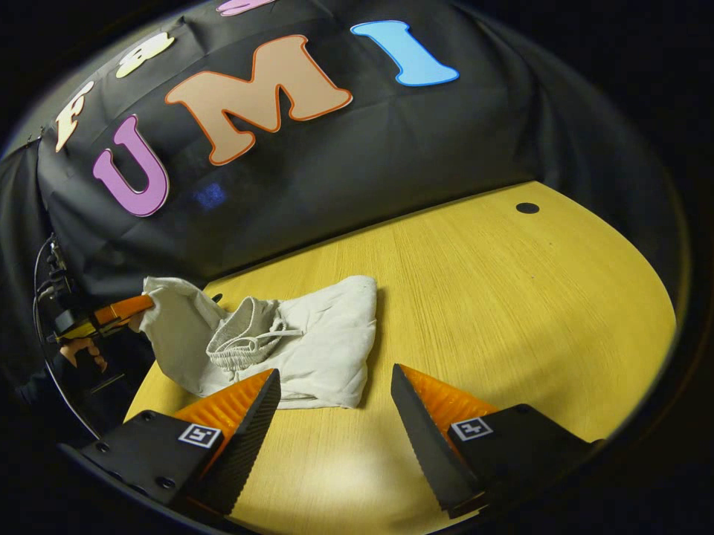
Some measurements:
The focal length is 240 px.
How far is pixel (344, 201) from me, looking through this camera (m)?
0.593 m
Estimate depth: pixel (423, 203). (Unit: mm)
602 mm
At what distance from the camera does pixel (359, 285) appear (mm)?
382 mm
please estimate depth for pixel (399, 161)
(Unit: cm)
51.5 cm
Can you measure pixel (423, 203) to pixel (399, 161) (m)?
0.146 m
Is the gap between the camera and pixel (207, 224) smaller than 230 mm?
No
